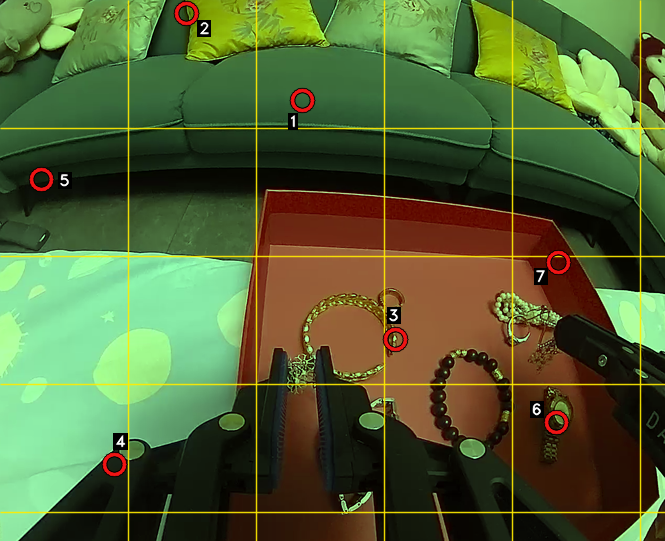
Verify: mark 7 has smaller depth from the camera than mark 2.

Yes.

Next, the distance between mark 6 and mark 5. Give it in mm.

Approximately 1166 millimetres.

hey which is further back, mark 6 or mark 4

Mark 6.

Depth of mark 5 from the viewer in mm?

Approximately 639 millimetres.

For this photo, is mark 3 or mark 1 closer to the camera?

Mark 3.

